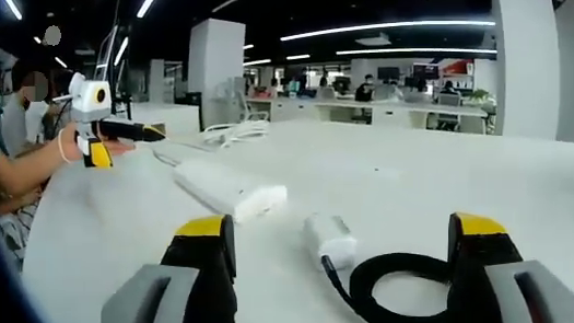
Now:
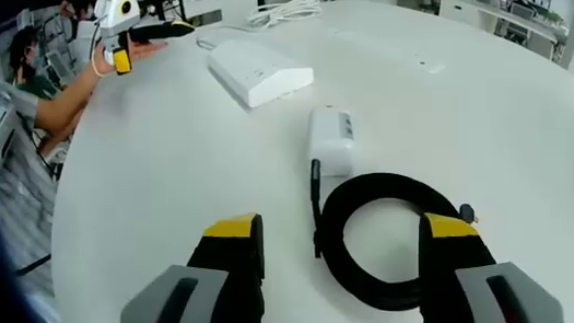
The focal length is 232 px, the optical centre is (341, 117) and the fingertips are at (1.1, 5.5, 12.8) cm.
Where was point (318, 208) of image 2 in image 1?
[344, 292]
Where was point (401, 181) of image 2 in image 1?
[406, 257]
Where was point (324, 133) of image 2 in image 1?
[325, 234]
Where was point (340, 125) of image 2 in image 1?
[337, 225]
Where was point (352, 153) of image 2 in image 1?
[355, 246]
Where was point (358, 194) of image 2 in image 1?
[374, 270]
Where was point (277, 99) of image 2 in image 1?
[259, 215]
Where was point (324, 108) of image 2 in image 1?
[314, 216]
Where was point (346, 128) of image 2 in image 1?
[343, 227]
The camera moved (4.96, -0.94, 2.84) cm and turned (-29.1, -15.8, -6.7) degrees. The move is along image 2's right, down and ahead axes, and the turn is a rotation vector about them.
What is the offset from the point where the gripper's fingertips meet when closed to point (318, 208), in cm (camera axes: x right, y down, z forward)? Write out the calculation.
Same point in image 1: (344, 292)
Lens distortion: significant, but it mostly cancels in the depth
With the camera's turn undone = (344, 292) rotated by (29.1, 15.8, 6.7) degrees = (393, 154)
Disparity in x = 393 - 318 = 75 px
Pixels from centre = 393 - 341 = 52 px
Depth = (focal length × move right - pixels from centre × move ahead) / disparity = (232 × 4.96 - 52 × 2.84) / 75 = (1150.72 - 147.68) / 75 = 1003.04 / 75 = 13.4 cm
Right of the camera ≈ -1.4 cm
Down from the camera ≈ 5.5 cm
From the fingertips = (right, down, depth) - fingertips = (-1.4, 5.5, 13.4) - (1.1, 5.5, 12.8) = (-2.5, 0.0, 0.6) cm
Is that point where the fingertips would close? maybe
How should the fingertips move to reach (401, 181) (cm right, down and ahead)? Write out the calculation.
Same point in image 1: (406, 257)
Lens distortion: significant, but it mostly cancels in the depth
With the camera's turn undone = (406, 257) rotated by (29.1, 15.8, 6.7) degrees = (456, 141)
Disparity in x = 456 - 401 = 55 px
Pixels from centre = 456 - 341 = 115 px
Depth = (focal length × move right - pixels from centre × move ahead) / disparity = (232 × 4.96 - 115 × 2.84) / 55 = (1150.72 - 326.6) / 55 = 824.12 / 55 = 15.0 cm
Right of the camera ≈ 4.1 cm
Down from the camera ≈ 4.3 cm
From the fingertips = (right, down, depth) - fingertips = (4.1, 4.3, 15.0) - (1.1, 5.5, 12.8) = (3.0, -1.2, 2.2) cm
Is that point where the fingertips would close? no
